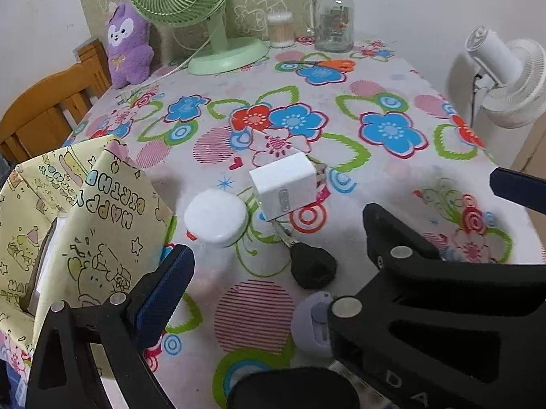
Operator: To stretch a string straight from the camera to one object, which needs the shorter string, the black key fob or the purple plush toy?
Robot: the black key fob
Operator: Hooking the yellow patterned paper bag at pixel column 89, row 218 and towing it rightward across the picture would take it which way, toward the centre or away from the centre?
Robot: toward the centre
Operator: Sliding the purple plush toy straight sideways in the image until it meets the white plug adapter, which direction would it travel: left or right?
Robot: right
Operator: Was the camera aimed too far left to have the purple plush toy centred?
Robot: no
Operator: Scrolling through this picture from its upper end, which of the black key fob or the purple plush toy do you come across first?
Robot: the purple plush toy
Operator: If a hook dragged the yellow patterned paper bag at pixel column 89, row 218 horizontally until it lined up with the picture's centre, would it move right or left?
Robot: right
